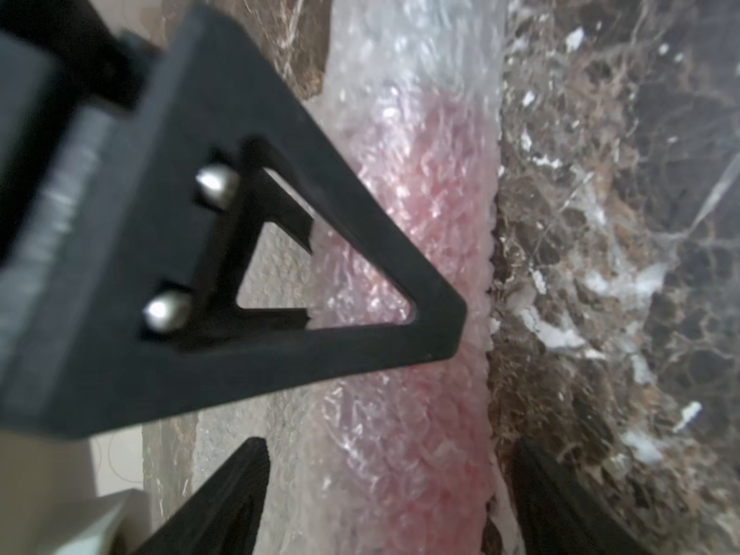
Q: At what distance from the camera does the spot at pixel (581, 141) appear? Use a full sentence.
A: The spot at pixel (581, 141) lies at roughly 9.6 cm from the camera.
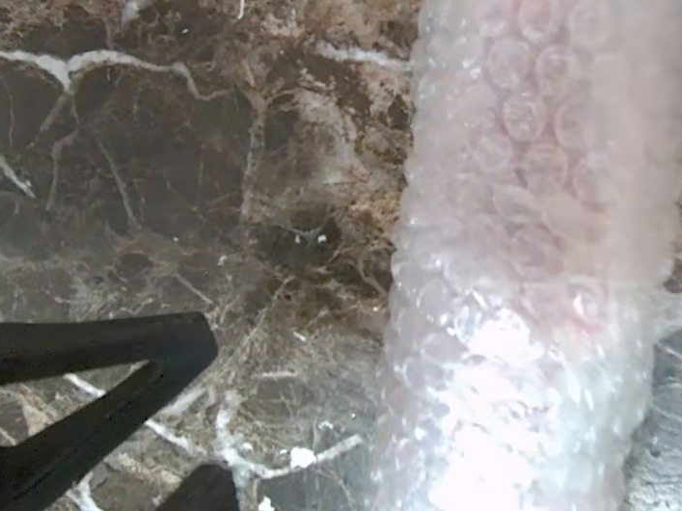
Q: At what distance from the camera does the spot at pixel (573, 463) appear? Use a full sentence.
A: The spot at pixel (573, 463) lies at roughly 13.9 cm from the camera.
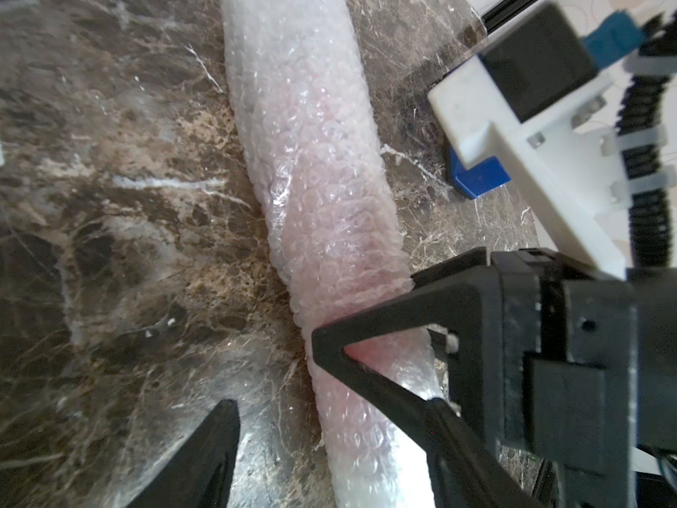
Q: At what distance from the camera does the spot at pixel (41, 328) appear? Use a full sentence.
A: The spot at pixel (41, 328) lies at roughly 9.2 cm from the camera.
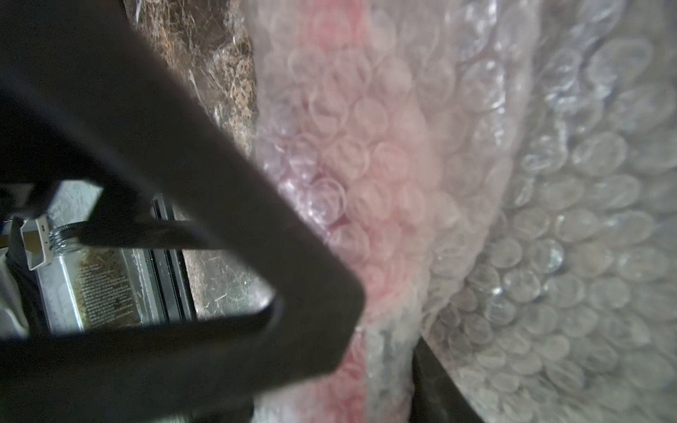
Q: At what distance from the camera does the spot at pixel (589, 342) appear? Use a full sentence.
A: The spot at pixel (589, 342) lies at roughly 7.3 cm from the camera.
